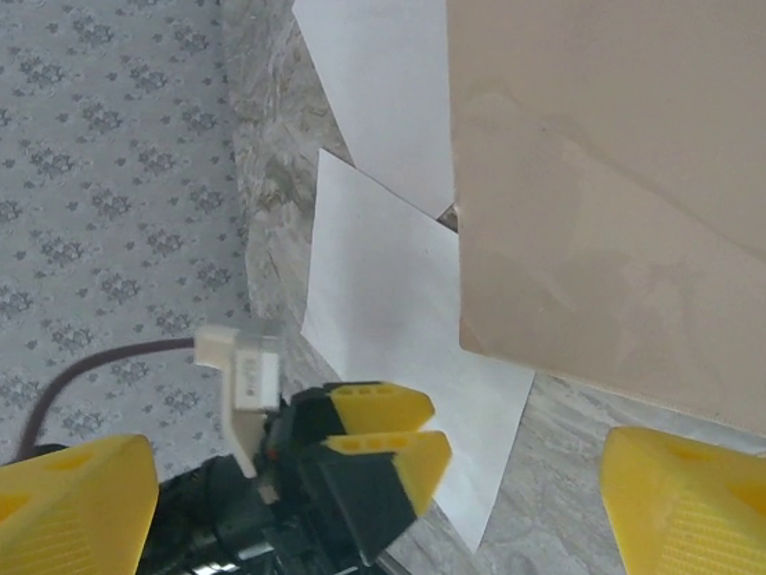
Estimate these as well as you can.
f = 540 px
the white paper @ (380,321) offset left or right:
0.7 centimetres right
